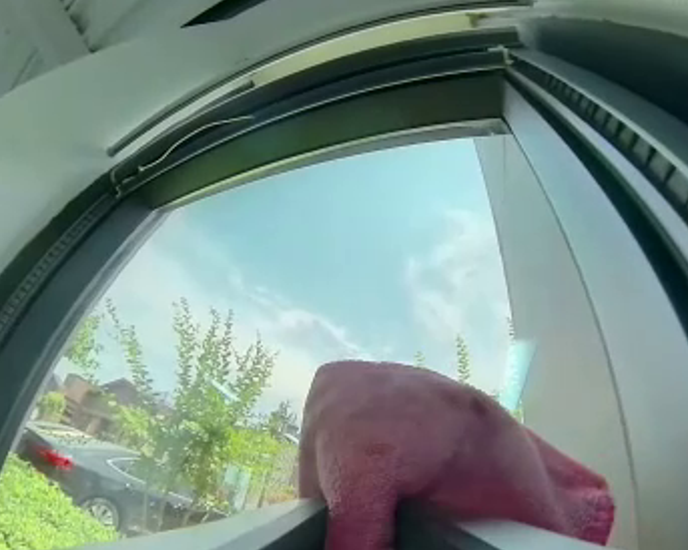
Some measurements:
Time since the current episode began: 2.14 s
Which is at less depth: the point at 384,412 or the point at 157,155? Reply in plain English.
the point at 384,412
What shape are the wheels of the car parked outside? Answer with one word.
Round
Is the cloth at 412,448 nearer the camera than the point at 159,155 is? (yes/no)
yes
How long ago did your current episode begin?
2.14 seconds ago
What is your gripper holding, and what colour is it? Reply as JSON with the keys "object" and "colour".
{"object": "cloth", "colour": "pink"}
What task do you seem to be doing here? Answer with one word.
Cleaning
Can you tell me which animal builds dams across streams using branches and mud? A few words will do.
The beaver
